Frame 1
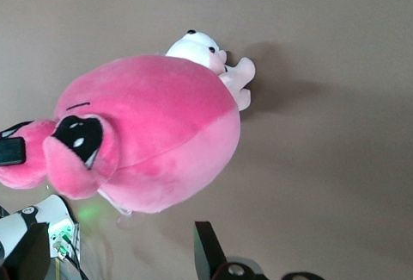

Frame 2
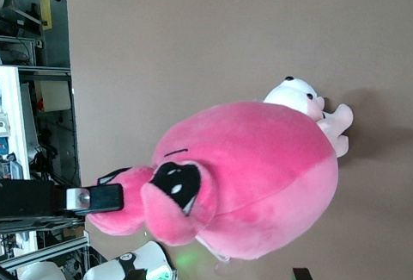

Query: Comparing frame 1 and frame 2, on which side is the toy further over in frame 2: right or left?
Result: right
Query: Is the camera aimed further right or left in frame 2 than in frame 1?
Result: left
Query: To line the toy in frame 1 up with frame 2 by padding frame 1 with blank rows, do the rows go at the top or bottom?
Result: top
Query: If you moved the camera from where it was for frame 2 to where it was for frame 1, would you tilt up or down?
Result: down
